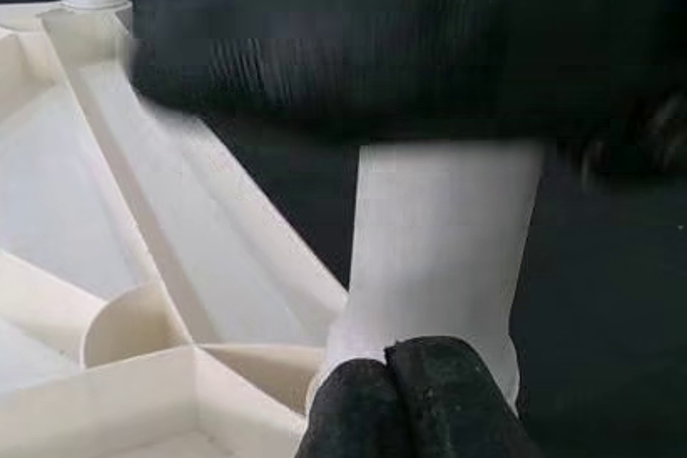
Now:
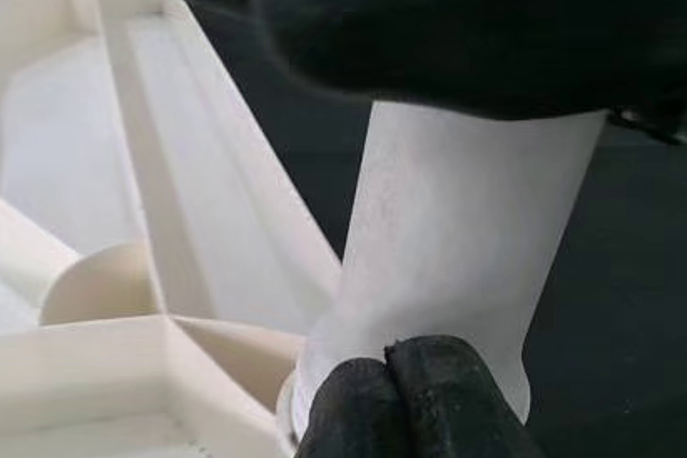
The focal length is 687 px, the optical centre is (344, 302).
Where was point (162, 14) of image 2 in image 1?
[114, 56]
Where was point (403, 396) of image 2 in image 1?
on the gripper
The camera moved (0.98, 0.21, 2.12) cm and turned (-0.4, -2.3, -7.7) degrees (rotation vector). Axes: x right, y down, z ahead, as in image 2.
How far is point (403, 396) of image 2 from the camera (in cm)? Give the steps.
Same point in image 1: it moves with the camera, so can't triangulate
Depth ~ 8.0 cm
